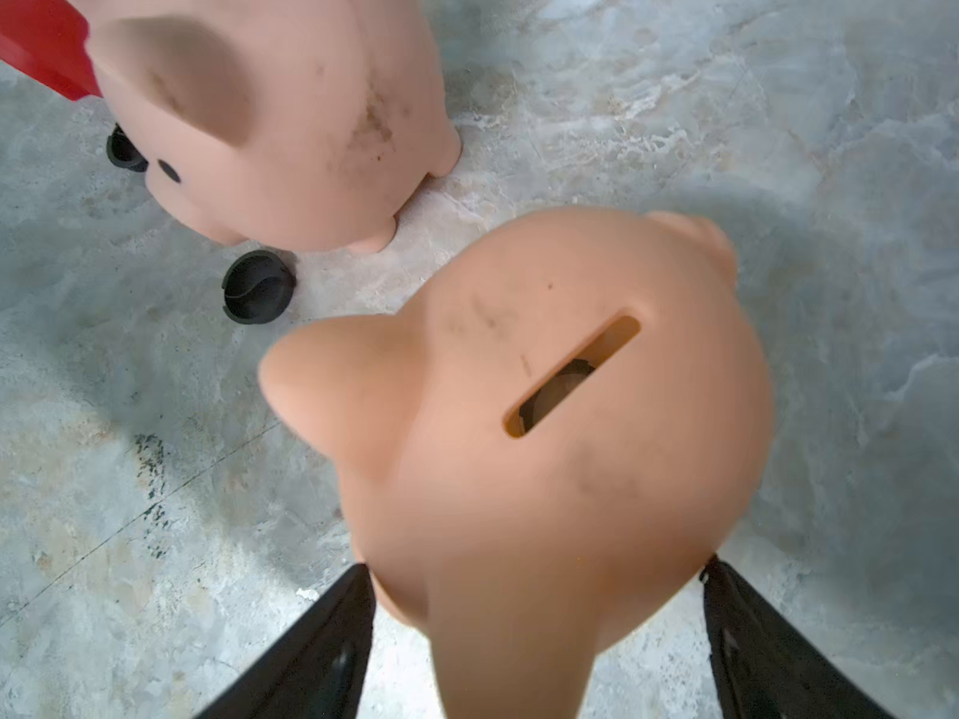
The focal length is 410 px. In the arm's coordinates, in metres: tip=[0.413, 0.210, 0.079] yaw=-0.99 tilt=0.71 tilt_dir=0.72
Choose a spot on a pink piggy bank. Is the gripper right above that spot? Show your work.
Pink piggy bank: pixel (276, 104)
Where the gripper would land: (552, 531)
Error right in the picture ~ -0.076 m
Error up in the picture ~ 0.121 m
Picture right, in the arm's axes = (cos(yaw), sin(yaw)) = (cos(-0.99), sin(-0.99)) = (0.549, -0.836)
Picture up, in the arm's axes = (-sin(yaw), cos(yaw)) = (0.836, 0.549)
Move = error right * picture right + error up * picture up = -0.076 * (0.549, -0.836) + 0.121 * (0.836, 0.549) = (0.059, 0.130) m
Goal = tip + move = (0.413, 0.210) + (0.059, 0.130) = (0.472, 0.340) m
Length of the move = sqrt(0.059**2 + 0.130**2) = 0.143 m
Lined up (within 0.02 m)? 0.143 >= 0.02, so no
